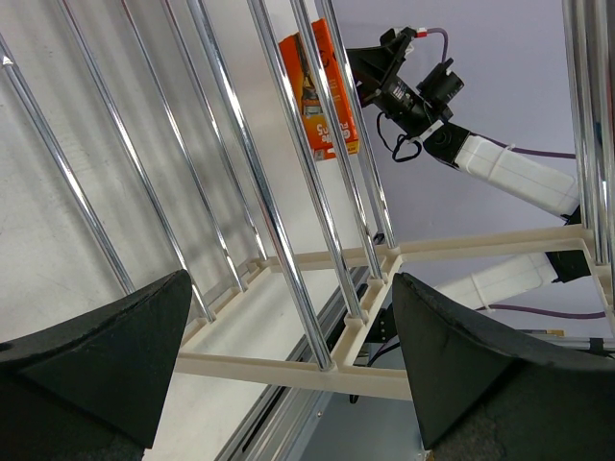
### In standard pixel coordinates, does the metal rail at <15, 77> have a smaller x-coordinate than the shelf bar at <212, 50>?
yes

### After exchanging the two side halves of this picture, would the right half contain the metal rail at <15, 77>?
yes

